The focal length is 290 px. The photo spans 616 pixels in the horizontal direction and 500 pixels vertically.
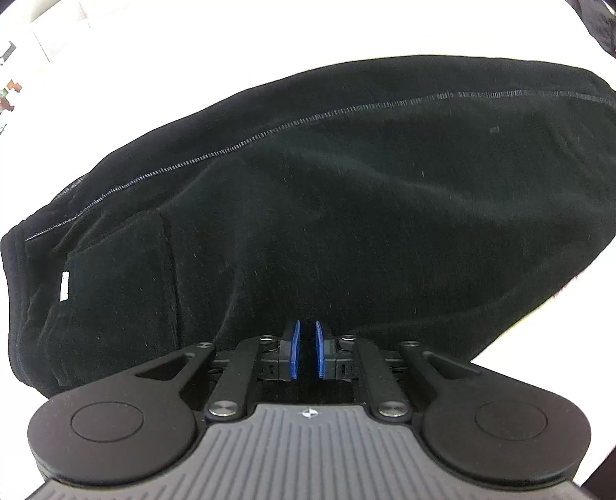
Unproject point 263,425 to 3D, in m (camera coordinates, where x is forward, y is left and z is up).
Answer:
(0.056, 0.010, -0.038)

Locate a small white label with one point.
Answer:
(64, 285)

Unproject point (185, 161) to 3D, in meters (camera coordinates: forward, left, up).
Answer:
(0.199, 0.096, 0.075)

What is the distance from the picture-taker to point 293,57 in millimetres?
249

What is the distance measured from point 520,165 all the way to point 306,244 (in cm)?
17.2

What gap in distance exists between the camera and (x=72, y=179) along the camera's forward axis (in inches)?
10.41

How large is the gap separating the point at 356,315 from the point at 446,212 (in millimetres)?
84

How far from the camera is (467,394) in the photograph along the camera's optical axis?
0.06 metres

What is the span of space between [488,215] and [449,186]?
32mm

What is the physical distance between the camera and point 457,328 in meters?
0.14

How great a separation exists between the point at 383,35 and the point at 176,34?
33.2 cm

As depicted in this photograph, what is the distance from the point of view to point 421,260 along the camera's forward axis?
0.15 meters

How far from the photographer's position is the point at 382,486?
1.51 inches

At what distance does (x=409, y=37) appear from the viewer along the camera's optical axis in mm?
238

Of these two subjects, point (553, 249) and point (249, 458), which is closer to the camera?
point (249, 458)

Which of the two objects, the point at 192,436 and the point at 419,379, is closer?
the point at 192,436

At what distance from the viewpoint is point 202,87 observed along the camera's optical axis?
26.0 centimetres

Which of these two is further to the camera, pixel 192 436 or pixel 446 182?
pixel 446 182
